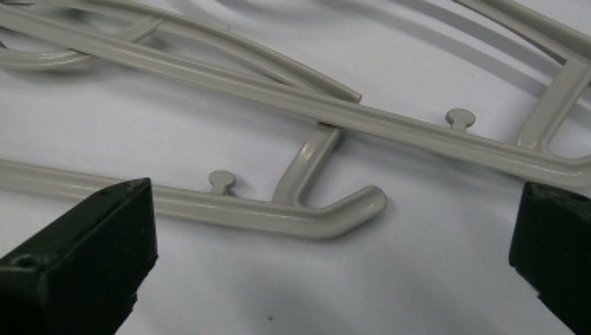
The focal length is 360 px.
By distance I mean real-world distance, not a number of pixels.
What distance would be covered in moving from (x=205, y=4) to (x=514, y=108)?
16.5cm

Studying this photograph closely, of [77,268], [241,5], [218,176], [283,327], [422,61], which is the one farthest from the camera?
[241,5]

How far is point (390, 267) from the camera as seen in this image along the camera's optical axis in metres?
0.126

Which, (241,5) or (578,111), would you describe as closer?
(578,111)

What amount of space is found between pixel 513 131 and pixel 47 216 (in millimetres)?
191

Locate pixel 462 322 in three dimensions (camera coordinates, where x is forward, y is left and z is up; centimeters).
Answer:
(11.6, -5.3, -4.9)

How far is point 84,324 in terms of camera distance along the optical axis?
0.062 metres

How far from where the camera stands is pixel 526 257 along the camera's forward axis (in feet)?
0.274

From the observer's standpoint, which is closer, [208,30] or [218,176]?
[218,176]

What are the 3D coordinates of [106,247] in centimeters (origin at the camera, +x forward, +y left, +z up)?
(6.8, 3.5, -1.5)

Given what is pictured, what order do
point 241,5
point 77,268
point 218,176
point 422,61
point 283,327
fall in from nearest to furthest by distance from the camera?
point 77,268
point 283,327
point 218,176
point 422,61
point 241,5

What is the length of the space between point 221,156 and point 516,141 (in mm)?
120

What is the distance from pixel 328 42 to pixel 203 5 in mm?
75

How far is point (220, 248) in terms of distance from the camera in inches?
5.21

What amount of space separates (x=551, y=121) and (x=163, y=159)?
162mm

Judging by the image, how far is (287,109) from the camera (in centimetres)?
15.3

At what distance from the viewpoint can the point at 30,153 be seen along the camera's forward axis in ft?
0.518

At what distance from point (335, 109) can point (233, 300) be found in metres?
0.082

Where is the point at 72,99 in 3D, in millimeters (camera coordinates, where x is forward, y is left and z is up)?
(171, 106, 32)

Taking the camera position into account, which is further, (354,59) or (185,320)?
(354,59)

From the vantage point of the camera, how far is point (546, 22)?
164 mm

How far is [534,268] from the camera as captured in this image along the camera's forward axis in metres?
0.081

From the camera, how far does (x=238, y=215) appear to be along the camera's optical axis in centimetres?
13.5
